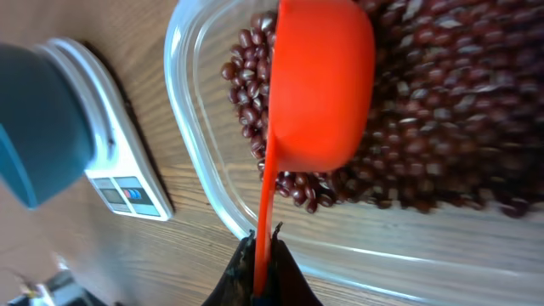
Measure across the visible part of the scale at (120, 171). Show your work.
Actual size ≈ 21.3 cm
Edge pixels: (60, 38), (140, 216)
Apparent size = √((140 - 60)² + (216 - 38)²) = 195 px
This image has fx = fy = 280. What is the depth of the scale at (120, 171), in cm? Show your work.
Distance = focal length × actual size / apparent size = 280 × 21.3 / 195 = 30.6 cm
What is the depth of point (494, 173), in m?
0.094
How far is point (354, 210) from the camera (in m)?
0.177
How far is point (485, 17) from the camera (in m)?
0.089
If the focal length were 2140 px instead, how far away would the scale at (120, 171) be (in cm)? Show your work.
Distance = focal length × actual size / apparent size = 2140 × 21.3 / 195 = 233.8 cm
